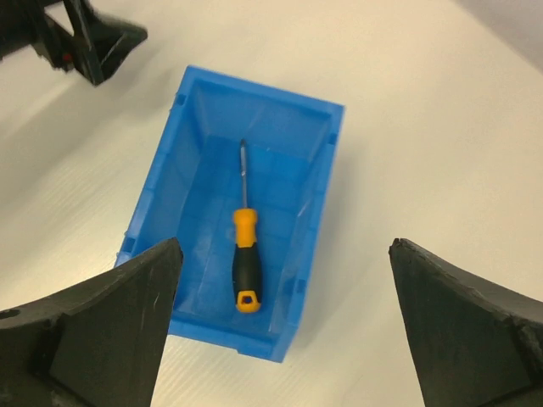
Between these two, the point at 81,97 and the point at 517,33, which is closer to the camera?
the point at 81,97

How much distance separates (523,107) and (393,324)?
0.35 meters

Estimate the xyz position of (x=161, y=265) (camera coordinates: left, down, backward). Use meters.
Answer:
(0.037, 0.021, -0.126)

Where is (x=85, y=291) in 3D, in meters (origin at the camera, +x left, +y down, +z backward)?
(0.047, 0.022, -0.094)

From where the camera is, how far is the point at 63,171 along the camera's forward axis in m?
0.42

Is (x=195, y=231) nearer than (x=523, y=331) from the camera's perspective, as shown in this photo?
No

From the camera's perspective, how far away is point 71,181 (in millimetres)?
419

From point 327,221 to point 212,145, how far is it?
0.532 feet

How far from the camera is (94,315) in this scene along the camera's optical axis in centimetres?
8.5

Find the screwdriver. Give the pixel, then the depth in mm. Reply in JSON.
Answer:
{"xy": [244, 255], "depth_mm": 385}

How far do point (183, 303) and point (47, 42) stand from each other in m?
0.27

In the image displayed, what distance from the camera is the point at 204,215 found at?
415mm

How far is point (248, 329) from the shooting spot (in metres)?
0.39

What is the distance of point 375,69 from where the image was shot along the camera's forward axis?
48.1 centimetres

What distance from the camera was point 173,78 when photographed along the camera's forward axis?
458 millimetres

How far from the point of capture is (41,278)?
1.284 feet

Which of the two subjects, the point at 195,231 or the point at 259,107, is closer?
the point at 259,107

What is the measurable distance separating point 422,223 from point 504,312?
0.38 meters

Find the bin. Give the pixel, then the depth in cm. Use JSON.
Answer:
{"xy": [160, 199], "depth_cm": 33.2}
